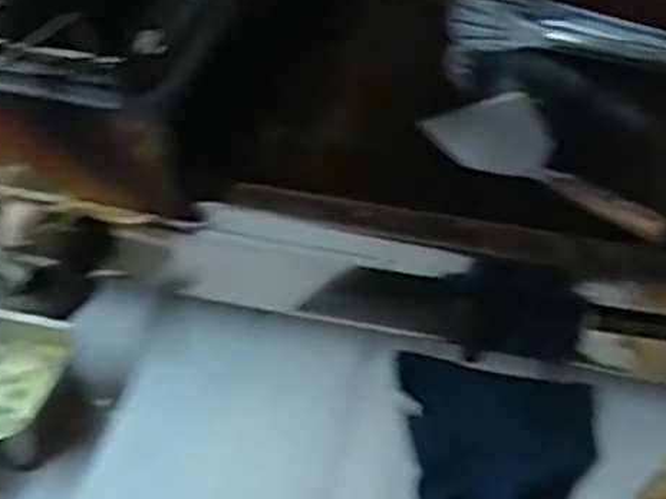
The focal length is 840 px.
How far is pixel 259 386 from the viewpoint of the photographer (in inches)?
26.27

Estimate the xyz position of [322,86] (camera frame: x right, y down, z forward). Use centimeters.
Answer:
(-1.0, -15.5, 79.7)

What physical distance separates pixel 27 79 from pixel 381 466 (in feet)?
1.17

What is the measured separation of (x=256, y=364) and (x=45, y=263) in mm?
199

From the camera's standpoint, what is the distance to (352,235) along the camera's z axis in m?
0.59

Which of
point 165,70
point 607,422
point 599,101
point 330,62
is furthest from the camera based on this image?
point 330,62

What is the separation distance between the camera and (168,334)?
2.318ft

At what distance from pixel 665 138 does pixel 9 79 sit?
50.1cm

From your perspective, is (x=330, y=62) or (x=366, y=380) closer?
(x=366, y=380)

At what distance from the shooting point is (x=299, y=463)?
62.5 centimetres

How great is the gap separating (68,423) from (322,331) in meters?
0.21

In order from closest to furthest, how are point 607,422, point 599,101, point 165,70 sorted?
point 165,70 → point 607,422 → point 599,101

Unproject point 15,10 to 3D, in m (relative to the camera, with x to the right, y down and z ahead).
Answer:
(-0.247, -0.186, 0.664)

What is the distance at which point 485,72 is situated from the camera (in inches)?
27.82

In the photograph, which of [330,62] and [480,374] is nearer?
[480,374]

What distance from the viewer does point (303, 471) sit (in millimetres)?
622

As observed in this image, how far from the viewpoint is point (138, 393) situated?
0.67 meters

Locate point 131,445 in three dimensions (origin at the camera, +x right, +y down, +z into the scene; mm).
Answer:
(-148, 144, 637)

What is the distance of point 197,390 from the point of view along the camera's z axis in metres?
0.67

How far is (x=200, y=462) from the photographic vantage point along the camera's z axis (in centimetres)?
62.9

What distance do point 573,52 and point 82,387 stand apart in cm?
48.0

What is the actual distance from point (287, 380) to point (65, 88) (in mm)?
274

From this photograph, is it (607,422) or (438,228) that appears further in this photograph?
(607,422)
